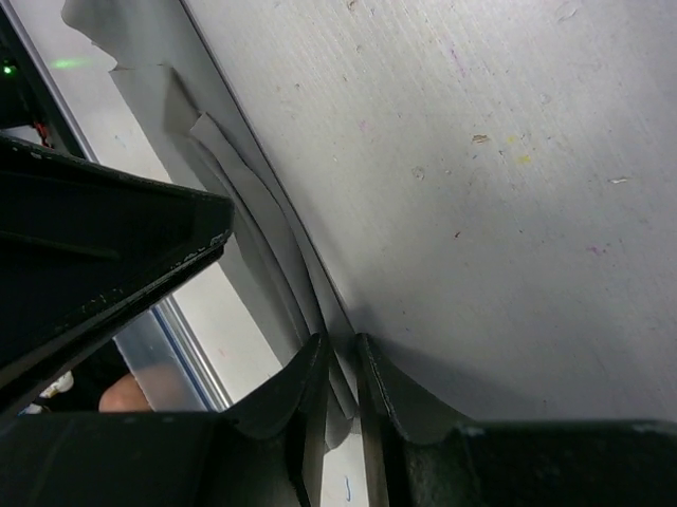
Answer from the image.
**Determine whether the spot at (267, 275) is located at a distance greater than 0.07 m from the camera. Return a boolean.**
true

**Determine the distance from the spot at (19, 312) to the spot at (561, 93). In m, please. Roughly is fine. Just the number.**
0.12

**Measure how far the spot at (62, 365) and the spot at (388, 111) are from each other. In m, please. Roughly is fine. Just the number.**
0.11

**what is distance of the spot at (62, 365) to the camera
In m, please. Roughly is fine. Just the number.**
0.11

**how far away is the spot at (8, 361) from the spot at (267, 275)
In m, please. Roughly is fine. Just the number.**
0.09

**I'd like to know how much farther the spot at (89, 27) is than the spot at (8, 361) from where the camera is. In m, please. Roughly is fine. Just the number.**
0.11

**For this image, is the camera closer to the spot at (388, 111) or not, when compared with the spot at (561, 93)? Return a boolean.**
false

**Is the spot at (19, 312) less than 0.06 m away from where the picture was taken? Return a boolean.**
false

